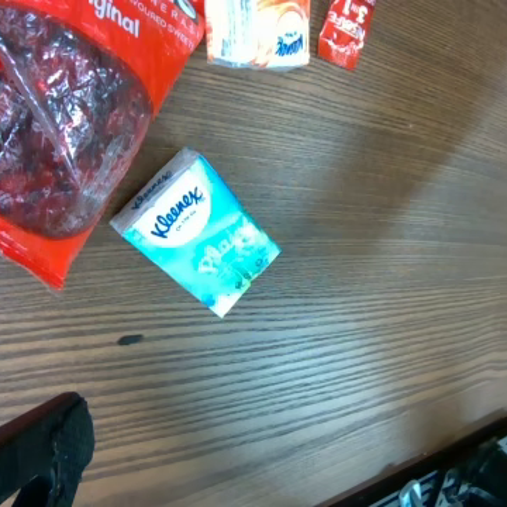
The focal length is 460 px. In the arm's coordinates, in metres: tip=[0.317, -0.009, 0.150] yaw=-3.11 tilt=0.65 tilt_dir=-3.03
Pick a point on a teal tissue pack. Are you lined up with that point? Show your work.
Teal tissue pack: pixel (186, 224)
Where the gripper would land if it went straight down: (120, 225)
Offset right in the picture ≈ 0.026 m
Offset up in the picture ≈ -0.003 m
Picture right, in the arm's axes = (cos(yaw), sin(yaw)) = (cos(-3.11), sin(-3.11)) = (-1.000, -0.032)
Picture up, in the arm's axes = (-sin(yaw), cos(yaw)) = (0.032, -1.000)
Move = offset right × picture right + offset up × picture up = 0.026 × (-1.000, -0.032) + (-0.003) × (0.032, -1.000) = (-0.026, 0.002) m
New position = tip + move = (0.317, -0.009) + (-0.026, 0.002) = (0.291, -0.007) m
Distance to move = √((-0.026)² + 0.002²) = 0.026 m
Lined up (within 0.02 m)? 0.026 ≥ 0.02, so no
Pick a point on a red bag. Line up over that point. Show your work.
Red bag: pixel (20, 85)
Where the gripper would land if it went straight down: (120, 225)
Offset right in the picture ≈ -0.030 m
Offset up in the picture ≈ 0.061 m
Picture right, in the arm's axes = (cos(yaw), sin(yaw)) = (cos(-3.11), sin(-3.11)) = (-1.000, -0.032)
Picture up, in the arm's axes = (-sin(yaw), cos(yaw)) = (0.032, -1.000)
Move = offset right × picture right + offset up × picture up = -0.030 × (-1.000, -0.032) + 0.061 × (0.032, -1.000) = (0.032, -0.060) m
New position = tip + move = (0.317, -0.009) + (0.032, -0.060) = (0.349, -0.069) m
Distance to move = √(0.032² + (-0.060)²) = 0.068 m
Lined up before the move (within 0.02 m)? 0.068 ≥ 0.02, so no
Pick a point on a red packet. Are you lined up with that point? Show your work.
Red packet: pixel (345, 27)
Where the gripper would land if it went straight down: (120, 225)
Offset right in the picture ≈ 0.140 m
Offset up in the picture ≈ 0.086 m
Picture right, in the arm's axes = (cos(yaw), sin(yaw)) = (cos(-3.11), sin(-3.11)) = (-1.000, -0.032)
Picture up, in the arm's axes = (-sin(yaw), cos(yaw)) = (0.032, -1.000)
Move = offset right × picture right + offset up × picture up = 0.140 × (-1.000, -0.032) + 0.086 × (0.032, -1.000) = (-0.137, -0.090) m
New position = tip + move = (0.317, -0.009) + (-0.137, -0.090) = (0.180, -0.099) m
Distance to move = √((-0.137)² + (-0.090)²) = 0.164 m
Lined up (within 0.02 m)? 0.164 ≥ 0.02, so no
